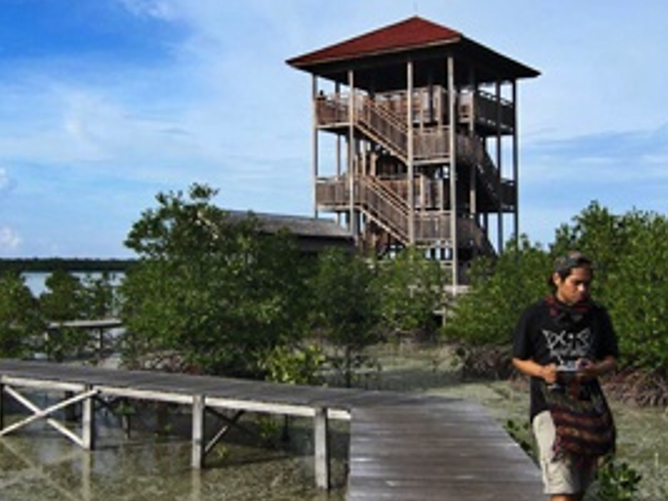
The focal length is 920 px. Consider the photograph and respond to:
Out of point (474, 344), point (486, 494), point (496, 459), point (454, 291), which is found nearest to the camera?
point (486, 494)

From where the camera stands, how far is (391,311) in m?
26.3

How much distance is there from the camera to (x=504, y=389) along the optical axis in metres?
19.6

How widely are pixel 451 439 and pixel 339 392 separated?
3.44 m

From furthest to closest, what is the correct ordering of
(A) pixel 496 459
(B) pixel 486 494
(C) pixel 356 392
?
(C) pixel 356 392, (A) pixel 496 459, (B) pixel 486 494

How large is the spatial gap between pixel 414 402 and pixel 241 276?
541 centimetres

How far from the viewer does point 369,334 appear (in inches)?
914

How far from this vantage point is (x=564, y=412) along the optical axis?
17.2ft

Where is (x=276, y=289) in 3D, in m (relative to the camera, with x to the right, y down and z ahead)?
(-1.06, 0.70, 16.94)

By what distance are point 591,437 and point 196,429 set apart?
329 inches

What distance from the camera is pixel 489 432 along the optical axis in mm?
10121

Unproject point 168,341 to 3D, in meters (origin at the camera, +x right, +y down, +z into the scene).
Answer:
(-2.92, 1.61, 16.36)

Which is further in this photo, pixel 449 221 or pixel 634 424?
pixel 449 221

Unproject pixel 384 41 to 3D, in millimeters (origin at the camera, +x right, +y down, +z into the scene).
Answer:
(1553, -6490, 28423)

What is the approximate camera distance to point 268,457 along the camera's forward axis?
1340 centimetres

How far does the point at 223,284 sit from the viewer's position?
1638 centimetres

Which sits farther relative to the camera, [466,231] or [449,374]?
[466,231]

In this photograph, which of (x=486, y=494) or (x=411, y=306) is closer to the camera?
(x=486, y=494)

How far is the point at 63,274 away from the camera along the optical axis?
27.4 meters

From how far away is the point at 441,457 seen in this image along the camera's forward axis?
8816mm

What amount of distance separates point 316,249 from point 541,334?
2245 cm

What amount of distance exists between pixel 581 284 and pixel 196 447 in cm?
857

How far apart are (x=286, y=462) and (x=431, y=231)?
15.4 m
